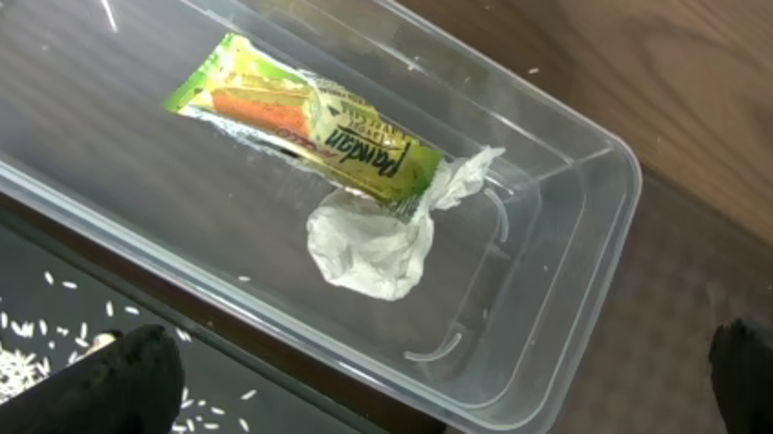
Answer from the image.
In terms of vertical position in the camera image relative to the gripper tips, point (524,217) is further up.
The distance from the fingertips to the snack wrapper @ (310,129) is 21.5 cm.
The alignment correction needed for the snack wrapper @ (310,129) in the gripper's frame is 6.5 cm left and 5.1 cm down.
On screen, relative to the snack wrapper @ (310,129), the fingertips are lower.
